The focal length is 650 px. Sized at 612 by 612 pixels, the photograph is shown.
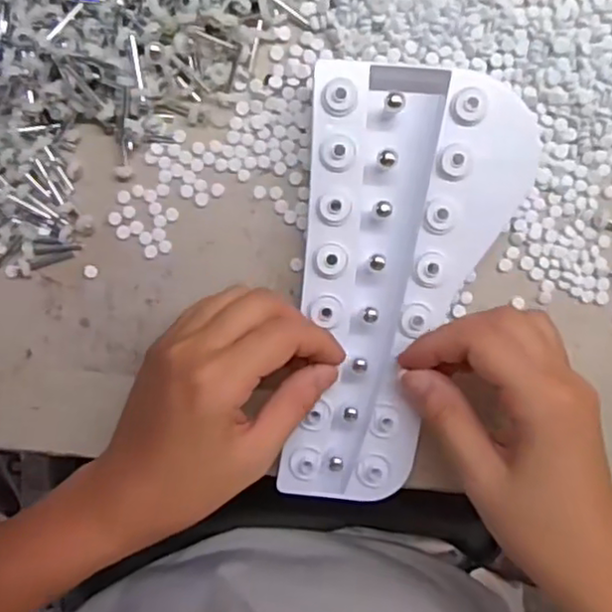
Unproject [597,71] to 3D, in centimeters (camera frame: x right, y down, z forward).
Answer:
(15.9, -12.8, 36.9)

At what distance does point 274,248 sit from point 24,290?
146mm

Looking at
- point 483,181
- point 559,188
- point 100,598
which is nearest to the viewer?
point 483,181

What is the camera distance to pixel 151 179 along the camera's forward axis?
1.214 ft

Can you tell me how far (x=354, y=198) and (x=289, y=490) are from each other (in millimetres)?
161

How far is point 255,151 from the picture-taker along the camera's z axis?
37.1 centimetres

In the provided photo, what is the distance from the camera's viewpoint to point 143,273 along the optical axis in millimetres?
373

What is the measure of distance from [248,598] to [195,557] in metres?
0.062

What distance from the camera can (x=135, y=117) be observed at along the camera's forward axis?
13.97 inches

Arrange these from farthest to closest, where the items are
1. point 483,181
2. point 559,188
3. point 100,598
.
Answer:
point 100,598 > point 559,188 > point 483,181

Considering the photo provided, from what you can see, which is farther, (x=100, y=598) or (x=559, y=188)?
(x=100, y=598)

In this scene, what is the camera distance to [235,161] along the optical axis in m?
0.371

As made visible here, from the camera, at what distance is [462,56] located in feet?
1.210

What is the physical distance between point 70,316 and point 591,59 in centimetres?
32.5

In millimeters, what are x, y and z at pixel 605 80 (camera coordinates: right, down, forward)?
(164, -123, 370)

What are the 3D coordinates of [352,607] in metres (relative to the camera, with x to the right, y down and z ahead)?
(0.027, 0.176, 0.374)

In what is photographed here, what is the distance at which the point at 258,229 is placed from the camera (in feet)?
1.232

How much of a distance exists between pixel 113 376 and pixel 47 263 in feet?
0.247

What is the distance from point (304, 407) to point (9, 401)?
182mm

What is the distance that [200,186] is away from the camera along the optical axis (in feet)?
1.218

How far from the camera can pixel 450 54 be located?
36.9cm

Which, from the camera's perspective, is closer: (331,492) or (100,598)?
(331,492)
